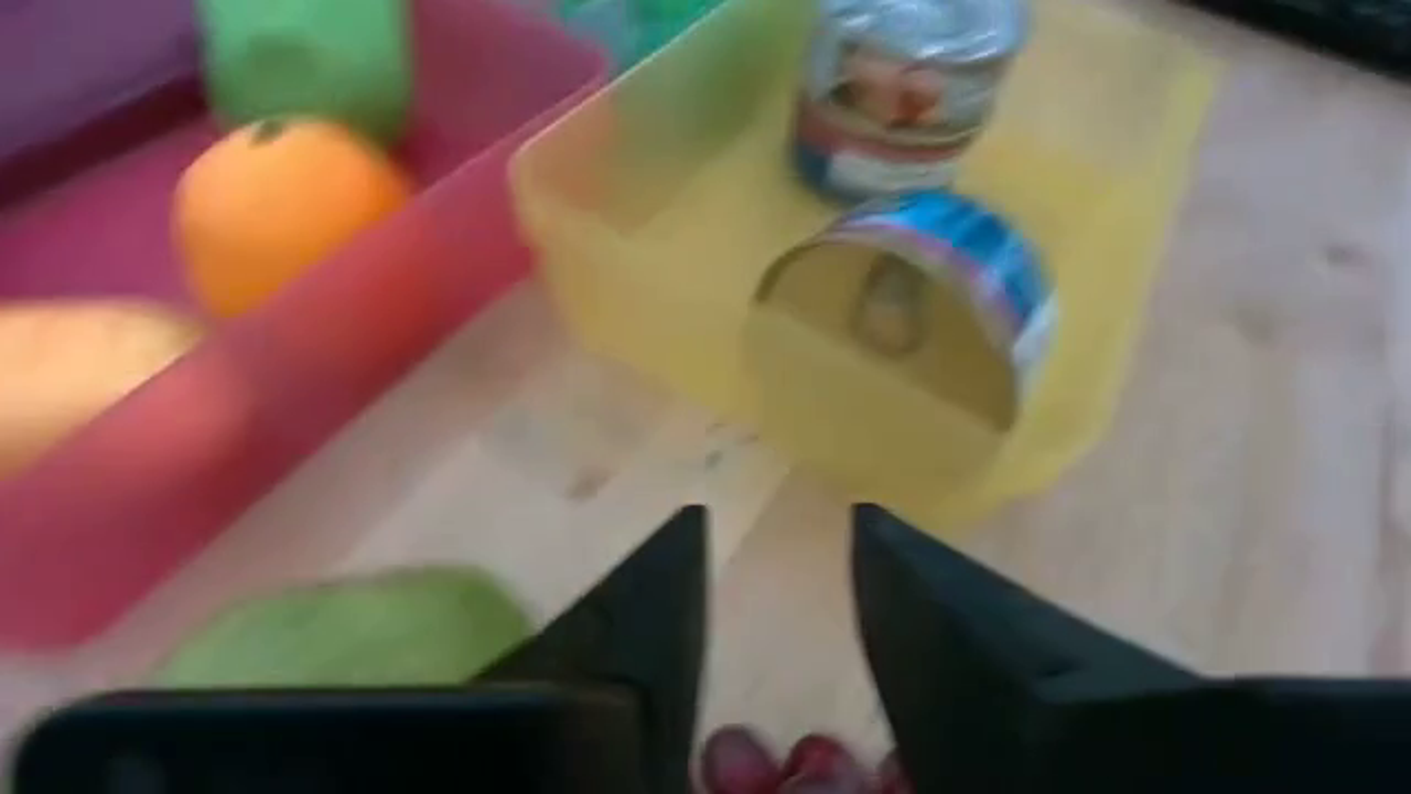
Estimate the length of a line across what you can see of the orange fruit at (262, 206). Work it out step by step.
Real span ≈ 6.1 cm
Edges: (185, 260), (361, 139)
Apparent span = √((361 - 185)² + (260 - 139)²) = 214 px
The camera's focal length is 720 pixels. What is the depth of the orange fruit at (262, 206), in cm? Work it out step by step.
Distance = focal length · real span / apparent span = 720 · 6.1 / 214 = 20.5 cm
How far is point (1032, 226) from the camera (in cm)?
32.5
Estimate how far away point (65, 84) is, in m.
0.267
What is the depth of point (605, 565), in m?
0.215
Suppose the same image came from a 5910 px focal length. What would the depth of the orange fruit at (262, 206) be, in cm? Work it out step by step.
Distance = focal length · real span / apparent span = 5910 · 6.1 / 214 = 168.5 cm
